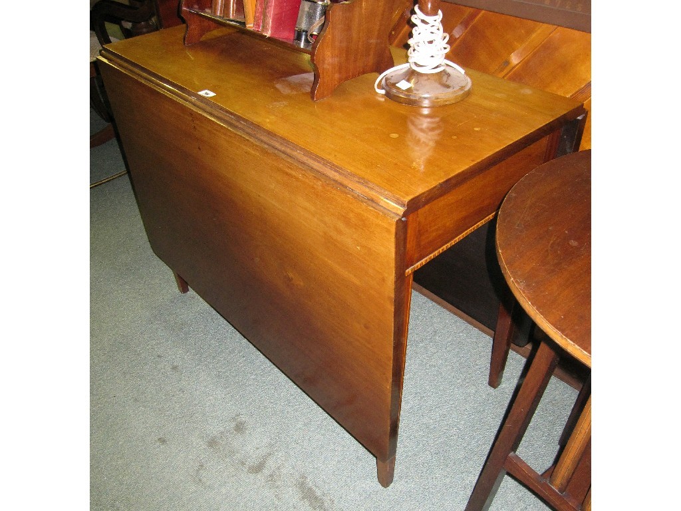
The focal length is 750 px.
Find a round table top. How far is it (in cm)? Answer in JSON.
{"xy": [551, 250], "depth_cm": 135.6}
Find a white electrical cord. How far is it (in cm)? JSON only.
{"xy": [424, 48], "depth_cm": 163.7}
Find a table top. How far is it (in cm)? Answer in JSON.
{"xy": [348, 114], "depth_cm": 164.0}
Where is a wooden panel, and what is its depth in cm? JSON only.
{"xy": [273, 253], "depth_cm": 171.3}
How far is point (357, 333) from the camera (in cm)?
159.7
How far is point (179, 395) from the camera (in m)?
2.177
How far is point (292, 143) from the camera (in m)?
1.545
